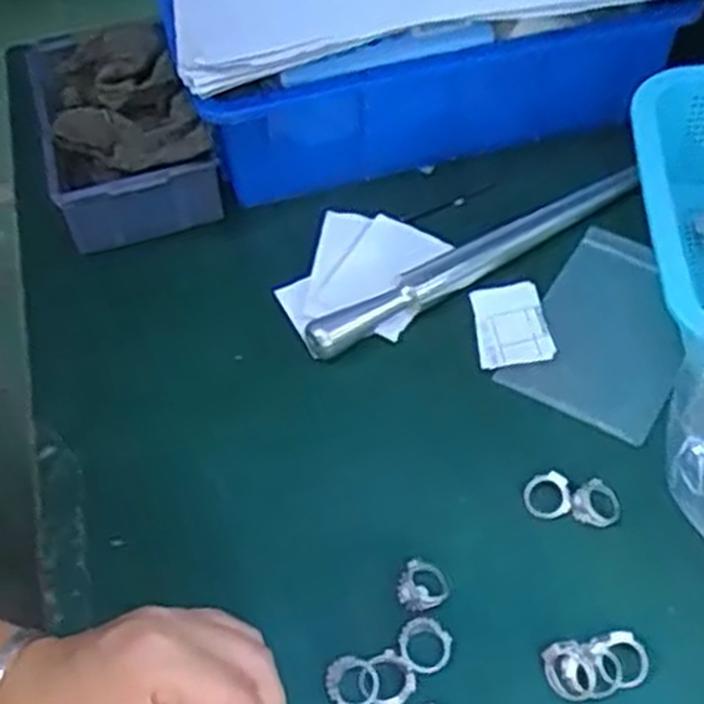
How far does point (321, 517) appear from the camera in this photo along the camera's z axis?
45.0 cm

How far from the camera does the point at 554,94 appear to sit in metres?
0.562

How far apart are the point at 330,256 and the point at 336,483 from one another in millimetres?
145

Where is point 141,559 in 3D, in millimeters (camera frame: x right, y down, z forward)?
(-100, 98, 441)

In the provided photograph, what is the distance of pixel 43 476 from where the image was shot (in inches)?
18.53

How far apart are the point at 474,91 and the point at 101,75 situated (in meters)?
0.230

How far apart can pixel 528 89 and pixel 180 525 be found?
0.317 m

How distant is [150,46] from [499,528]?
1.223ft

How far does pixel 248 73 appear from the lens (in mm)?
493

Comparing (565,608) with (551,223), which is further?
(551,223)

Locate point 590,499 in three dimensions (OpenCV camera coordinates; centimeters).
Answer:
(11.2, 7.0, 44.9)

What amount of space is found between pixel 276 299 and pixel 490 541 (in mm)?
181

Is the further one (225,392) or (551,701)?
(225,392)

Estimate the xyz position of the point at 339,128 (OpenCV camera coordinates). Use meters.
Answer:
(-0.007, -0.130, 0.548)

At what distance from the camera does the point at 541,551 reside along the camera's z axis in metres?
0.439

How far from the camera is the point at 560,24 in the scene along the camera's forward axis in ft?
1.710

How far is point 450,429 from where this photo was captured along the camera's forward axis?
0.480 metres

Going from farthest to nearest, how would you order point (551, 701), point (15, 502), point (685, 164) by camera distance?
point (15, 502) > point (685, 164) > point (551, 701)

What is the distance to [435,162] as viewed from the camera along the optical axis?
595 millimetres

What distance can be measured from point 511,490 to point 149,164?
27.1 centimetres

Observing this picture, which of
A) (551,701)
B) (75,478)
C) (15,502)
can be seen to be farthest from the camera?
(15,502)

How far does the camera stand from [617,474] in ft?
1.495

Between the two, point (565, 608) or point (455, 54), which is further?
point (455, 54)
